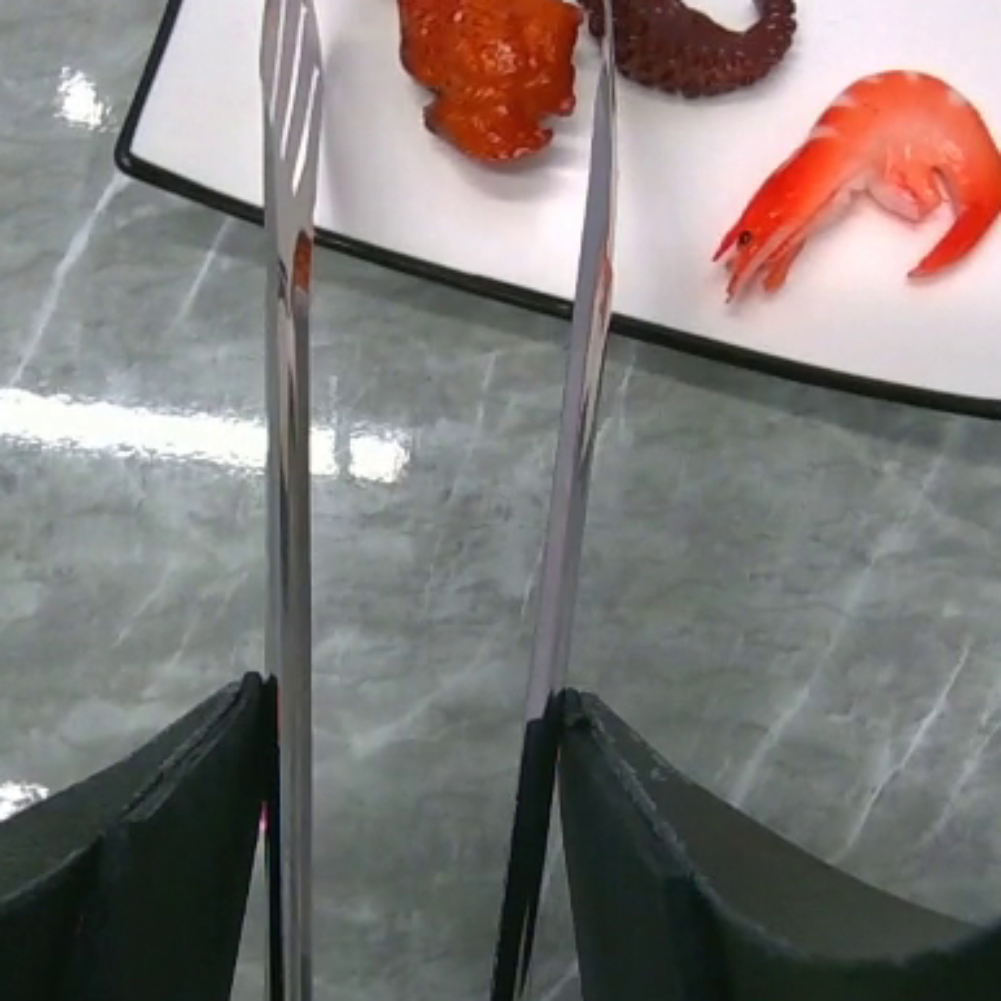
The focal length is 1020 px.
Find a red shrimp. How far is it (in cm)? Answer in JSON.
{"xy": [872, 182], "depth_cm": 22.8}
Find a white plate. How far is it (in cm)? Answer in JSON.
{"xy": [872, 302], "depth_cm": 22.9}
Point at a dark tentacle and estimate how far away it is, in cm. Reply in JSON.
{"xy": [678, 29], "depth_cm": 22.8}
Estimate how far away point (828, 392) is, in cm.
24.5
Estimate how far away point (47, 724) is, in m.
0.236
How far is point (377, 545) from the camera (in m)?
0.241
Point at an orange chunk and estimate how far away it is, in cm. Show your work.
Position in the image: (494, 53)
Opposite edges: (403, 63), (571, 63)
Apparent size = 571 - 403 = 168 px
Physical size: about 3.7 cm
Distance = focal length * physical size / apparent size = 1020 * 3.7 / 168 = 22.5 cm
